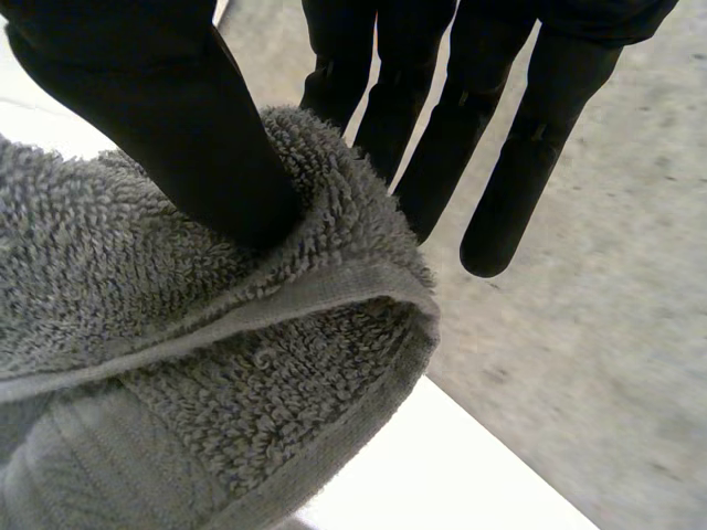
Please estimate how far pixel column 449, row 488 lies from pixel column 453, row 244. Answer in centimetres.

32.1

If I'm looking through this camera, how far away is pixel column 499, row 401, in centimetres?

59.5

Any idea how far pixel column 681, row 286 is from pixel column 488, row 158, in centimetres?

27.5

